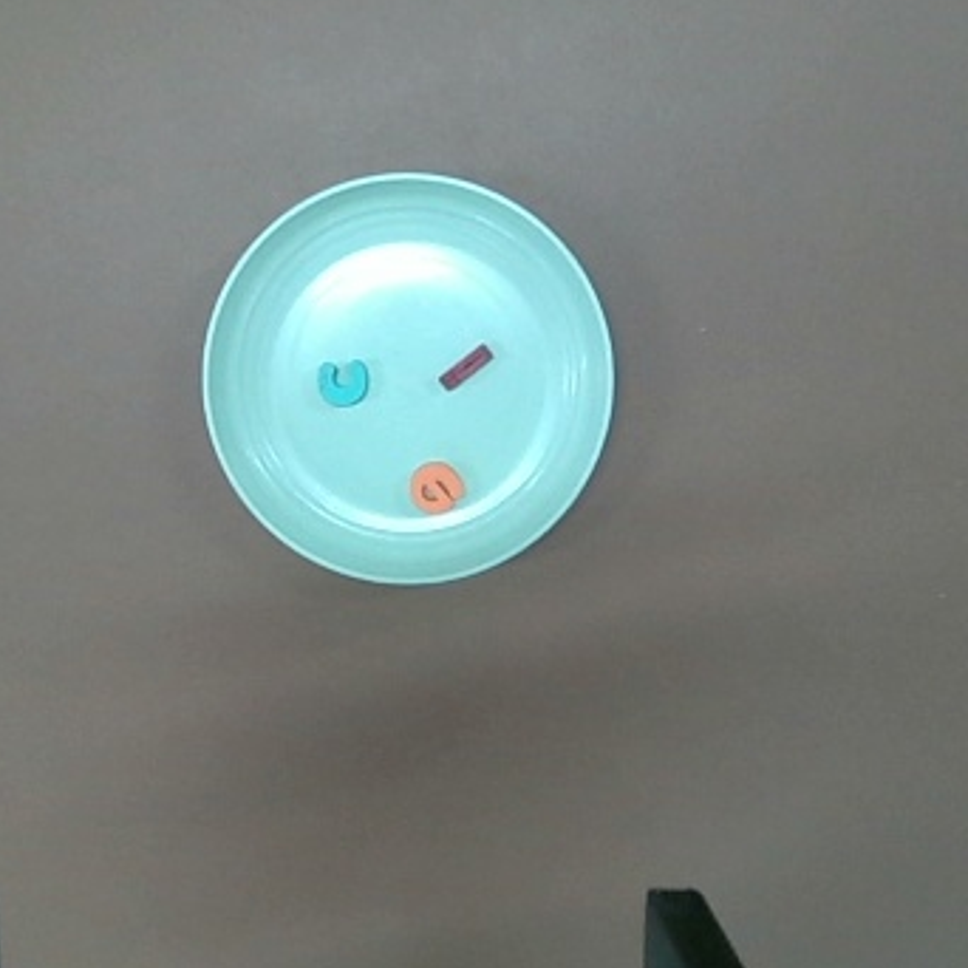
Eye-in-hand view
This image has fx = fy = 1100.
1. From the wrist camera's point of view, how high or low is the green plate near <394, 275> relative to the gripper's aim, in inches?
5.4 inches up.
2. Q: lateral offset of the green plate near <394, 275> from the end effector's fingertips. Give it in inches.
0.4 inches to the right.
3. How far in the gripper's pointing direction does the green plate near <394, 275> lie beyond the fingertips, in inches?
15.2 inches.
